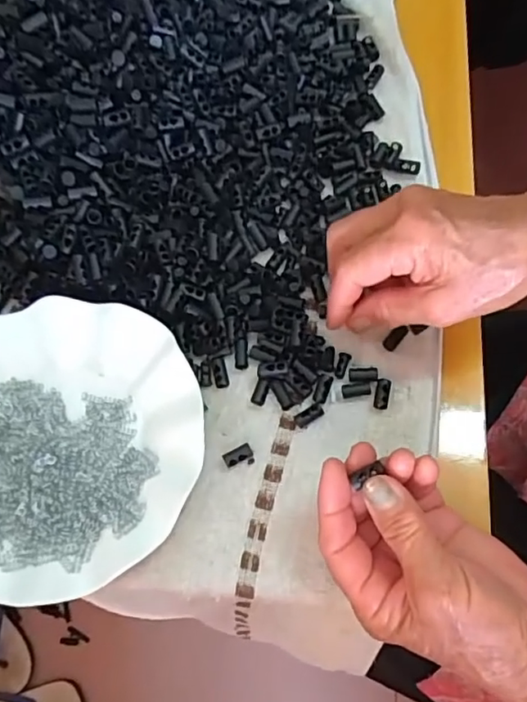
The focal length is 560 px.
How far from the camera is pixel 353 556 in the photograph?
0.890ft

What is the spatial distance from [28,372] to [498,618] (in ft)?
1.025

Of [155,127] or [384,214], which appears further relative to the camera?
[155,127]

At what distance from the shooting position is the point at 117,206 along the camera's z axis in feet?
1.309

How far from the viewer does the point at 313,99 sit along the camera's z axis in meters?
0.437

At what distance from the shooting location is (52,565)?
0.312 m

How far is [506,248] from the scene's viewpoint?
0.288 m

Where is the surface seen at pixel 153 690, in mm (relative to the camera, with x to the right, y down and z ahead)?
(-149, 460, 719)

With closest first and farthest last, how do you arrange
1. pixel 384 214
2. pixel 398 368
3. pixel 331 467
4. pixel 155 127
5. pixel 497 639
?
pixel 497 639, pixel 331 467, pixel 384 214, pixel 398 368, pixel 155 127

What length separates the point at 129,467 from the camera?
0.341m

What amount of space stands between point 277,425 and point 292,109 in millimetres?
242

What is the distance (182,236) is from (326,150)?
5.00 inches

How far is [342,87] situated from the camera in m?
0.454

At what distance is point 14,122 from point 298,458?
27.8cm

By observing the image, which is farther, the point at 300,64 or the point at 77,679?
the point at 77,679

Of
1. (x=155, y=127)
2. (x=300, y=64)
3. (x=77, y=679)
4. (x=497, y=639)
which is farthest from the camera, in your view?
(x=77, y=679)

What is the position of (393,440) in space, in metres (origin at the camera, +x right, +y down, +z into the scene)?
(0.081, 0.057, 0.341)

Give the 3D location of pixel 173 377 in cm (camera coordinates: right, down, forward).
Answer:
(-5.5, 1.8, 35.2)

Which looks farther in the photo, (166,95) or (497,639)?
(166,95)

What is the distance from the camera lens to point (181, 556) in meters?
0.321

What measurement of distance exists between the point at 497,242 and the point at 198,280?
189mm

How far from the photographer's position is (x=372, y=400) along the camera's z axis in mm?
351
